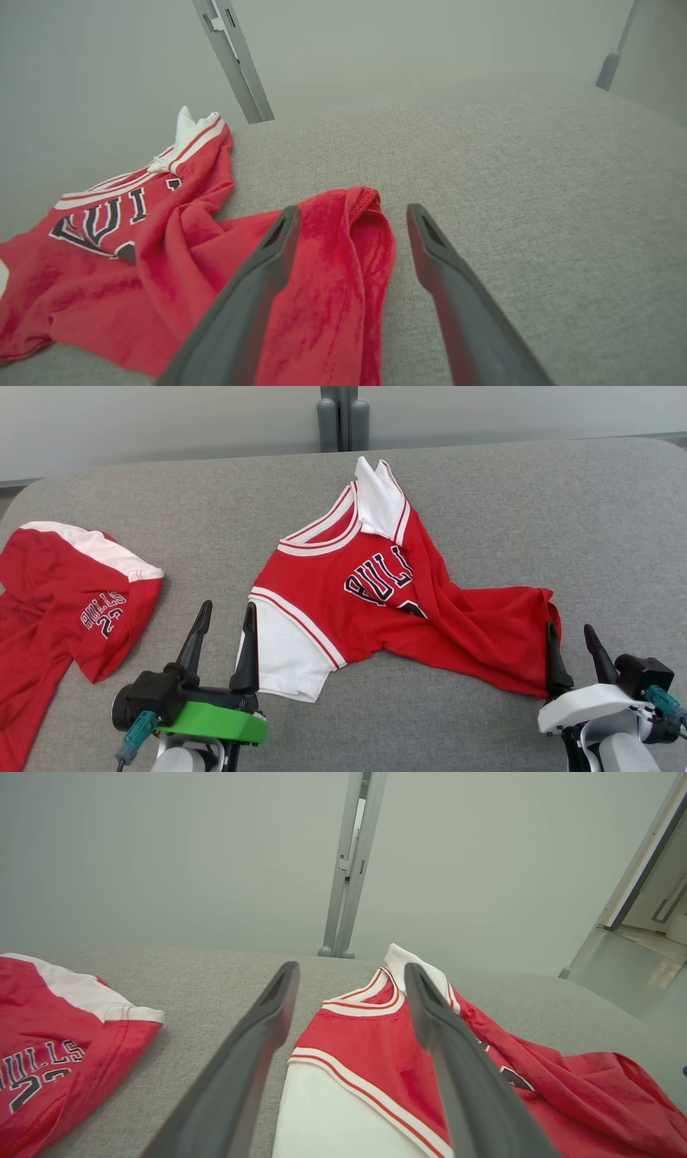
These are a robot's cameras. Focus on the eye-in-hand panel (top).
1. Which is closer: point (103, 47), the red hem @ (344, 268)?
red hem @ (344, 268)
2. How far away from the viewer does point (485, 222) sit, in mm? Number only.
175
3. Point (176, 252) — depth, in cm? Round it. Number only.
16
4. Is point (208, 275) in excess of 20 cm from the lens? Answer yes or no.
No.
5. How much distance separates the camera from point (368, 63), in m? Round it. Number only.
0.64
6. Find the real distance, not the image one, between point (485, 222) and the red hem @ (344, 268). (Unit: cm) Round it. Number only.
10
